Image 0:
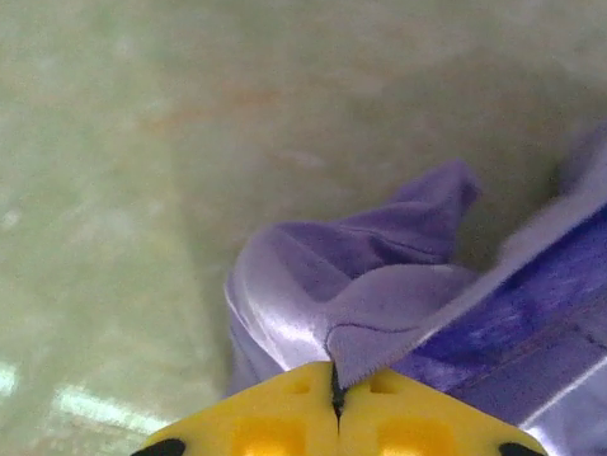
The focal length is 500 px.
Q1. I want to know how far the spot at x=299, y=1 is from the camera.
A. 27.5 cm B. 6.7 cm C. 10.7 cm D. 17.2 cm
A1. A

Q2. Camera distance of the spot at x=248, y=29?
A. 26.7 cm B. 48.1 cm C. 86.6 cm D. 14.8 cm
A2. A

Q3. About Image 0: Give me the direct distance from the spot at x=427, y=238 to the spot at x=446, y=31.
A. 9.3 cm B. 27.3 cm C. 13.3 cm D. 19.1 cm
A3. C

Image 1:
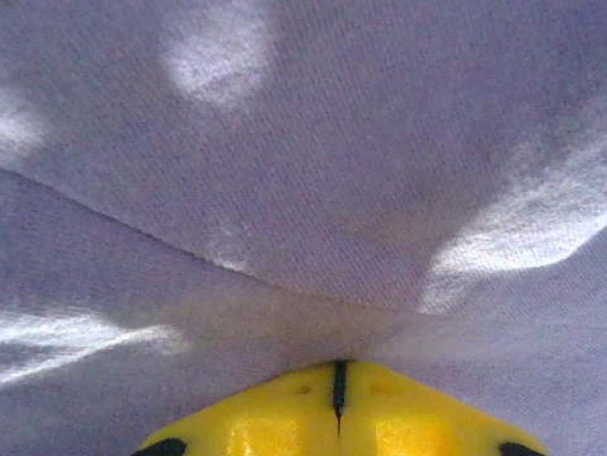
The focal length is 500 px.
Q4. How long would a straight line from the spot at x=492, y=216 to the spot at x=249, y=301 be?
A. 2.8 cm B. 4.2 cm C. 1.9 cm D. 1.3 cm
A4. B

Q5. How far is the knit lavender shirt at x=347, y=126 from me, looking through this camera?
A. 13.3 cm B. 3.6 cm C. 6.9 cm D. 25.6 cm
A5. C

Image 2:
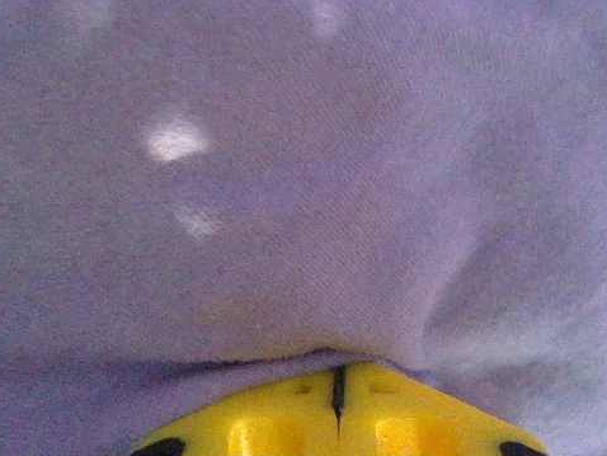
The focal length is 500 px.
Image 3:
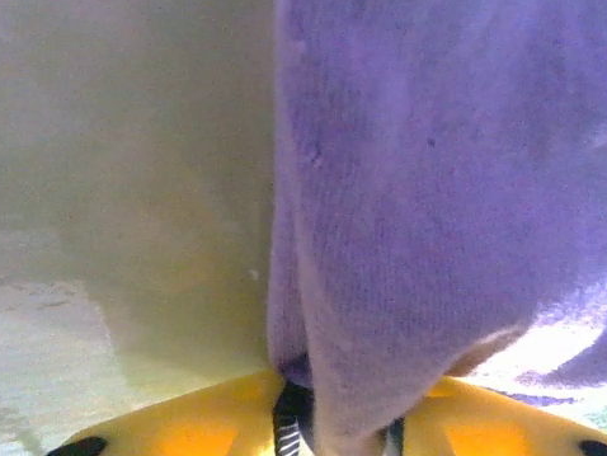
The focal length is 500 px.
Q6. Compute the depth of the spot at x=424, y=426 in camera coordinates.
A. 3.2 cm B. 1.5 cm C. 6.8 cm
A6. C

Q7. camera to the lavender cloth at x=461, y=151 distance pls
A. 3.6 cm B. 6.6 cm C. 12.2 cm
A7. B

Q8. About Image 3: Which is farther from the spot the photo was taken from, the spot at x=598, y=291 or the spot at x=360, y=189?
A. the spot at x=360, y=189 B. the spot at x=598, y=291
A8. B

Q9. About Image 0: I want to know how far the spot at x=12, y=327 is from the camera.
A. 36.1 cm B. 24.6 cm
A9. B

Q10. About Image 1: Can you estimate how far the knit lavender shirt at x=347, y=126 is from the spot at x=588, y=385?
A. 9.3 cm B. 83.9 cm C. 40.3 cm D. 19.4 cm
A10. A

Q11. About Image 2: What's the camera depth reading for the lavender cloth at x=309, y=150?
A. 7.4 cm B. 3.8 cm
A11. A

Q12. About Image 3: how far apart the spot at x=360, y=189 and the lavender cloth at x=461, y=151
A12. 1.5 cm

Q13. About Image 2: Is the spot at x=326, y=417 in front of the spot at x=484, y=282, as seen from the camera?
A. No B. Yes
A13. B

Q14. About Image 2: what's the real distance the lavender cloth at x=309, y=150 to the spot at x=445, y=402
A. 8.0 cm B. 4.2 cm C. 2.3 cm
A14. B

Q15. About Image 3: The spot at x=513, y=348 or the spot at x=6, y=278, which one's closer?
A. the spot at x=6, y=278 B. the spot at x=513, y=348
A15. A

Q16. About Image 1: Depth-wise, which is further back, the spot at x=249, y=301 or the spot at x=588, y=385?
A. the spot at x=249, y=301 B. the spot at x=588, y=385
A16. B

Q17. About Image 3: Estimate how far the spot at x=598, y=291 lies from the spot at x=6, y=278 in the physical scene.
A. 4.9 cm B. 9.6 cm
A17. B

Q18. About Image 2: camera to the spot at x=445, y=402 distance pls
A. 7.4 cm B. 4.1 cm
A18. A

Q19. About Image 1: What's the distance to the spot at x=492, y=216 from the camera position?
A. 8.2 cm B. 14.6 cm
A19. A

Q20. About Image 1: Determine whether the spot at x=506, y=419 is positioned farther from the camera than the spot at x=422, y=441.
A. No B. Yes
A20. B

